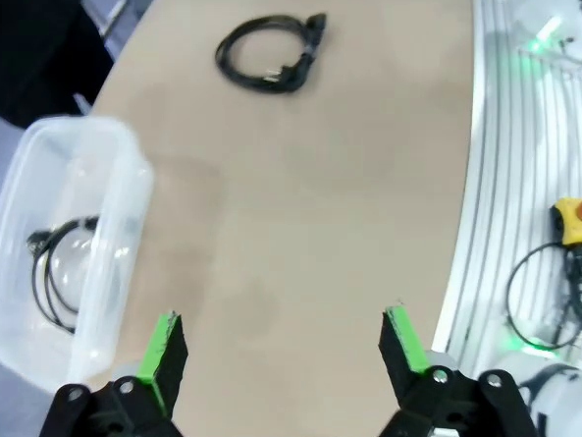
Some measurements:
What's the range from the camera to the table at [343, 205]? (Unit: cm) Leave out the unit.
44.1
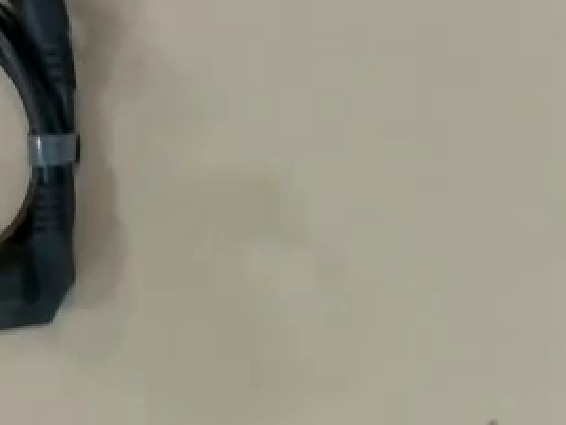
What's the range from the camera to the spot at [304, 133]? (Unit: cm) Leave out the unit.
30.9
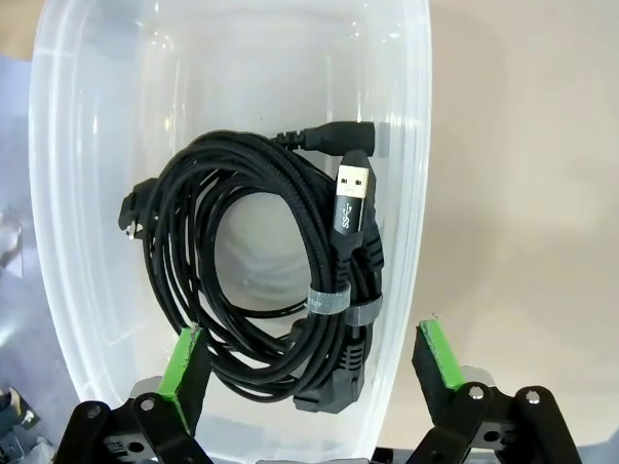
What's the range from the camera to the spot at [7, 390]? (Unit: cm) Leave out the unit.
176.7
